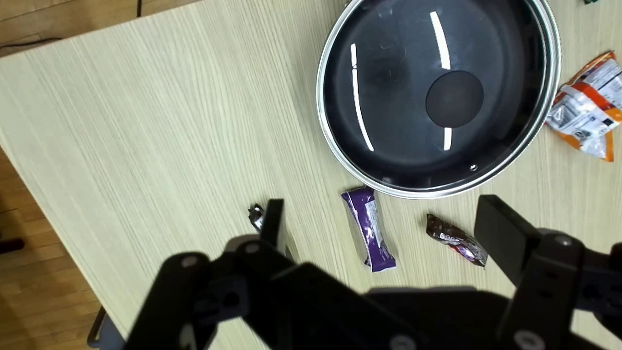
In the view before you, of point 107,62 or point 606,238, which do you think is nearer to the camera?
point 107,62

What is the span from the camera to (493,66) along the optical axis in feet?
1.49

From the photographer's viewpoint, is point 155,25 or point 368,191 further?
point 368,191

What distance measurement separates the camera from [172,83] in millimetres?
459

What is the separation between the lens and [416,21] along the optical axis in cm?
43.1

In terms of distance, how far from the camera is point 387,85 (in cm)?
46.1

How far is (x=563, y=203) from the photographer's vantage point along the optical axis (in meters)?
0.54

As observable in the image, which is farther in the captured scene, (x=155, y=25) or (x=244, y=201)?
(x=244, y=201)

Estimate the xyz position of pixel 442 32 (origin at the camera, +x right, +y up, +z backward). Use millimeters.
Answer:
(159, 175, -437)

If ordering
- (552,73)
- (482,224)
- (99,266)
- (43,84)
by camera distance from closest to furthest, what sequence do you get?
(482,224), (552,73), (43,84), (99,266)

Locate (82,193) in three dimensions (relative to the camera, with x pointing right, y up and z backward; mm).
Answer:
(-332, -26, -513)

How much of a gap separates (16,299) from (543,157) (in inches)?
75.96

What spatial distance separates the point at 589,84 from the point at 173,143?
0.55m

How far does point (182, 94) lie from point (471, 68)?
0.37 metres

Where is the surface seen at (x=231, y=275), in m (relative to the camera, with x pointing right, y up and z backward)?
(-0.026, -0.031, -0.111)

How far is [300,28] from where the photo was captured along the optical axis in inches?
17.17

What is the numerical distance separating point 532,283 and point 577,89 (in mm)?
483

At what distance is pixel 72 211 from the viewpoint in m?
0.52

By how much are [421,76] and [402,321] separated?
43.0 centimetres

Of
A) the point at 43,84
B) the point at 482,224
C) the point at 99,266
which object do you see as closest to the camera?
the point at 482,224

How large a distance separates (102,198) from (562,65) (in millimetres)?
653

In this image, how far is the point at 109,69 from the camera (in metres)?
0.45

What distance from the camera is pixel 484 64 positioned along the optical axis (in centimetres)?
45.3
